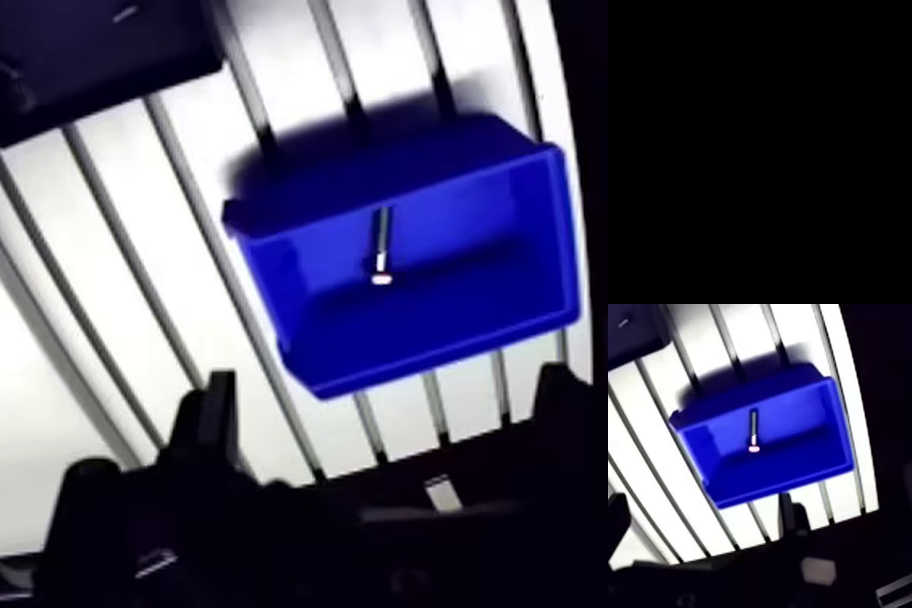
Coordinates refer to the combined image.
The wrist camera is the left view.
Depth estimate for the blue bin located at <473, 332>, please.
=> 323 millimetres
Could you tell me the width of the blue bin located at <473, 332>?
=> 119 millimetres
